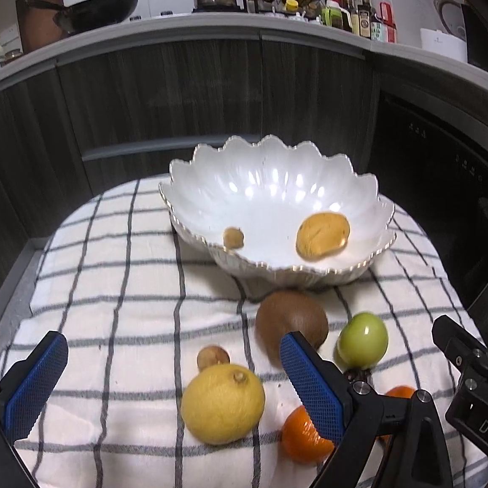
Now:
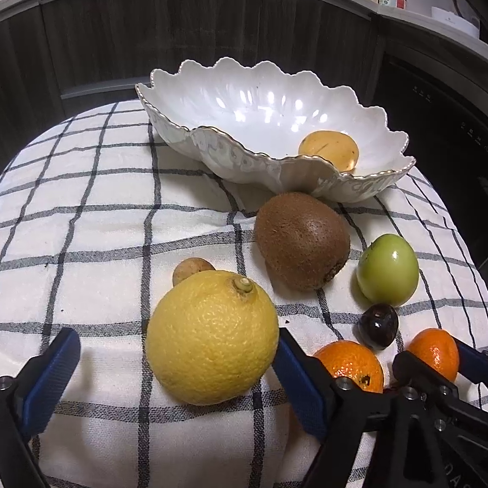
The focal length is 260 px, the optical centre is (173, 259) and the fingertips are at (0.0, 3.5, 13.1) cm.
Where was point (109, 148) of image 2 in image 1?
[138, 237]
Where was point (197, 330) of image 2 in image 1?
[213, 403]
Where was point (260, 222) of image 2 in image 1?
[259, 317]
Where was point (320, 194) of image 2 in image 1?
[309, 285]
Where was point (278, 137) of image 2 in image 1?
[282, 216]
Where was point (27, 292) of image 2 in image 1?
[86, 367]
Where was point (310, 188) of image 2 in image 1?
[300, 284]
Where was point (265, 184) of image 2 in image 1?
[267, 279]
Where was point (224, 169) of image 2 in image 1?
[233, 270]
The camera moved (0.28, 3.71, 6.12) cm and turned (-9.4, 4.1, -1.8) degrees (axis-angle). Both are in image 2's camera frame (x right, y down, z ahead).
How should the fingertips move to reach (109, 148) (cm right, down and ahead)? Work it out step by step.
In image 1: (138, 237)
Lens distortion: too large to triangulate
Estimated depth ≈ 26.0 cm
Right of the camera ≈ -7.0 cm
Down from the camera ≈ -12.1 cm
Offset = (right, down, depth) - fingertips = (-7.0, -12.1, 26.0) - (0.0, 3.5, 13.1) = (-7.0, -15.6, 12.9) cm
Between the fingers? no
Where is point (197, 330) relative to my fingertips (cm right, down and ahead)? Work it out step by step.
In image 1: (213, 403)
Lens distortion: too large to triangulate
Estimated depth ≈ 8.1 cm
Right of the camera = (x - centre x) · depth / focal length = (197 - 173) · 8.1 / 260 = 0.7 cm
Down from the camera = (y - centre y) · depth / focal length = (330 - 259) · 8.1 / 260 = 2.2 cm
Offset = (right, down, depth) - fingertips = (0.7, 2.2, 8.1) - (0.0, 3.5, 13.1) = (0.7, -1.3, -5.0) cm
Between the fingers? no
